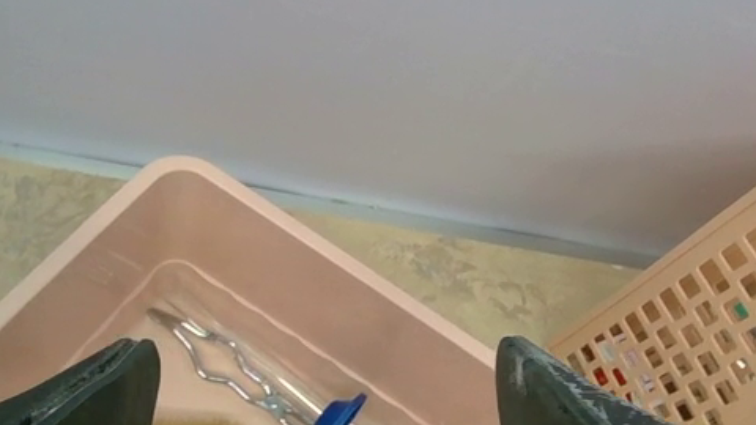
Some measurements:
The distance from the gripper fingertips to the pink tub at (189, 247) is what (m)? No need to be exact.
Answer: My estimate: 0.35 meters.
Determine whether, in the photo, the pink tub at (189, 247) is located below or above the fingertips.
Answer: In the photo, the pink tub at (189, 247) is above the fingertips.
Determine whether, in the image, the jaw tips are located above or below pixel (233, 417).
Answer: The jaw tips appear above pixel (233, 417) in the image.
